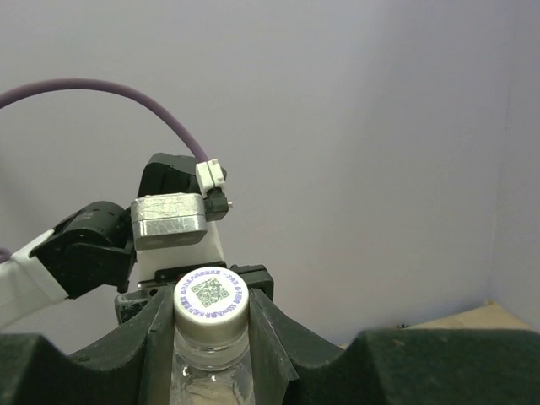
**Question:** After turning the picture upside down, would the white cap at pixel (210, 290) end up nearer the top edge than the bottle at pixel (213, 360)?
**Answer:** No.

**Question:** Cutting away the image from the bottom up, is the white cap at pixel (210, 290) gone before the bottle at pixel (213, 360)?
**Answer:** No.

